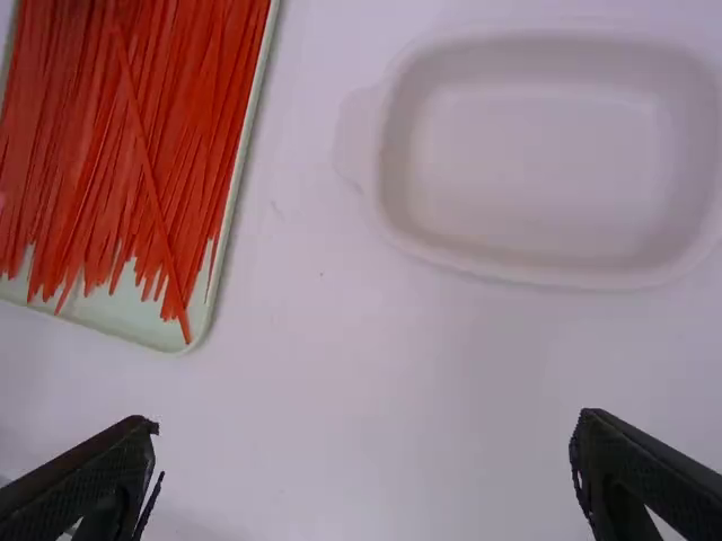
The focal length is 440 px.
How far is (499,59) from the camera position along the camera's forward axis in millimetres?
273

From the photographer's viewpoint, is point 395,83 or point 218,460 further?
point 218,460

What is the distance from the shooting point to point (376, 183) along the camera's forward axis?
270mm

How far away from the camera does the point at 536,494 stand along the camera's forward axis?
275mm

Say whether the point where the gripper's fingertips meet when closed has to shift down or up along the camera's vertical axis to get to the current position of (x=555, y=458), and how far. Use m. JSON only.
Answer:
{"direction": "down", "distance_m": 0.079}

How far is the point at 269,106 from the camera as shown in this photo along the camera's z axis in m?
0.335

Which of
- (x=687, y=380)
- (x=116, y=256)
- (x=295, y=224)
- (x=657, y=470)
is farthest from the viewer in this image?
(x=116, y=256)

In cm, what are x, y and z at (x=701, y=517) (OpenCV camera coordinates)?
(4.7, 3.4, 6.1)

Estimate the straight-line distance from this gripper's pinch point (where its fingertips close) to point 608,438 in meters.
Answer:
0.047

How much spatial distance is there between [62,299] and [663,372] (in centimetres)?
45.2

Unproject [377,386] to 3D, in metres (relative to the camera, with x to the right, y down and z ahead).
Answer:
(0.010, 0.076, 0.305)

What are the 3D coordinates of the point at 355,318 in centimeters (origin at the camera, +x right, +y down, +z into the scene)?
(-0.5, 3.0, 31.1)

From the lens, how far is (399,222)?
278 mm

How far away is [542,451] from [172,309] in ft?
0.937

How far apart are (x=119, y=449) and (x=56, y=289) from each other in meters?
0.372

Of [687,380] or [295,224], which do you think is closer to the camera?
[687,380]

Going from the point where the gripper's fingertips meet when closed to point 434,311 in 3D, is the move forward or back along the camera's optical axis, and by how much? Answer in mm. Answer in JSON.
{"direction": "forward", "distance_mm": 201}

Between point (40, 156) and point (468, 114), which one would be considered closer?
point (468, 114)

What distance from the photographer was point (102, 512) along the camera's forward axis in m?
0.082

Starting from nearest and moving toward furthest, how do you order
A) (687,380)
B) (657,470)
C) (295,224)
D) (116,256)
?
(657,470), (687,380), (295,224), (116,256)

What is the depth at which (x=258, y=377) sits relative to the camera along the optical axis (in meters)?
0.329

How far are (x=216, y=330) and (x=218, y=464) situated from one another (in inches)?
4.03

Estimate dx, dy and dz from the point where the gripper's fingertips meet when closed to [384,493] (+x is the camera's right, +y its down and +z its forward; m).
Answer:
(0.014, 0.114, 0.206)

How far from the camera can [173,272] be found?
34.7cm

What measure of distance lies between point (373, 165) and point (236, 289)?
14.6cm

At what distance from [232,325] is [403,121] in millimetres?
193

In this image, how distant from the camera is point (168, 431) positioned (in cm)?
34.9
